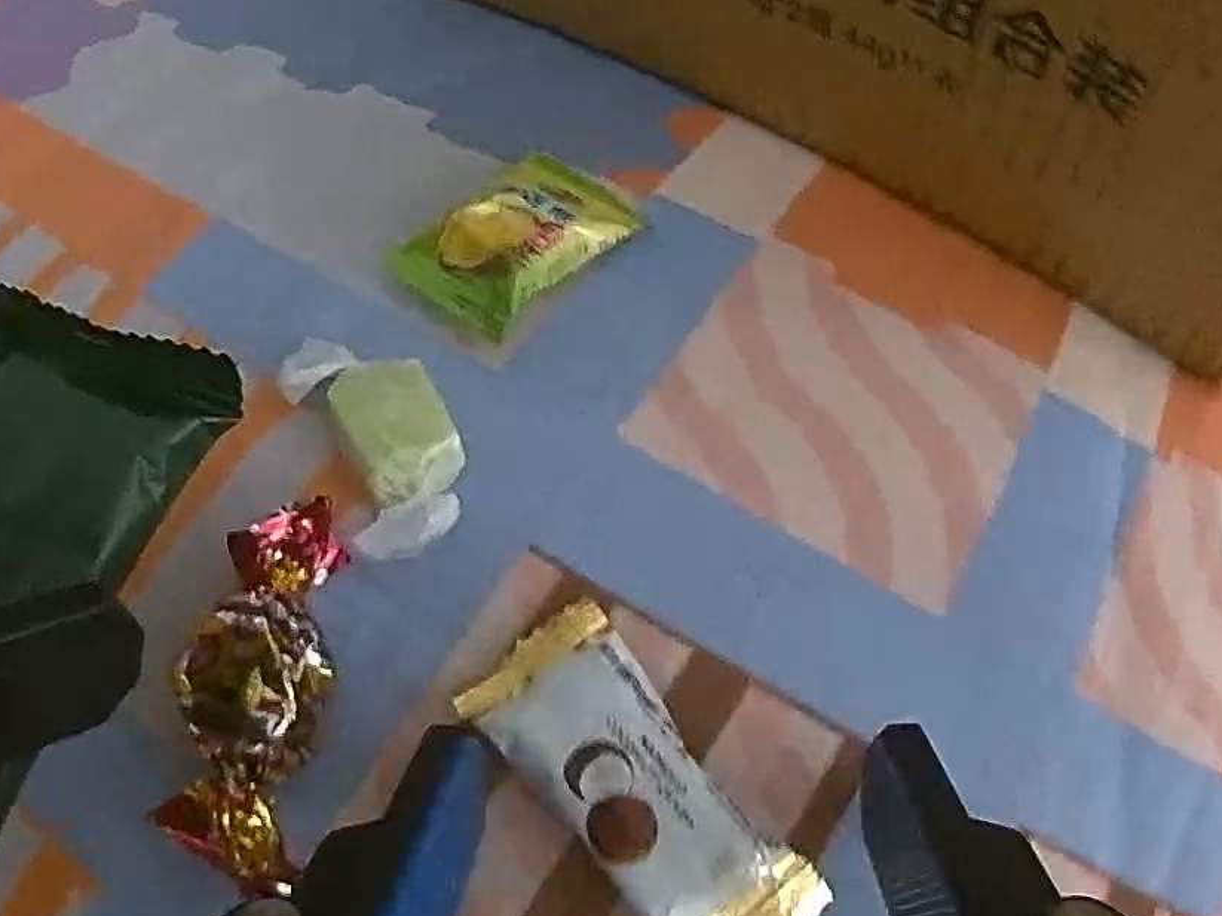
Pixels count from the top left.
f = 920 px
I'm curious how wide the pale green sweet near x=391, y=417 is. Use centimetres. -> Looks like 1.7 cm.
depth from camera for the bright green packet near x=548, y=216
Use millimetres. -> Around 161 mm.
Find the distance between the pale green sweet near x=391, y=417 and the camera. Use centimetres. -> About 14.3 cm from the camera.
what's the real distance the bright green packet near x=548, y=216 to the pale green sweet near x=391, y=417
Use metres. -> ~0.048 m
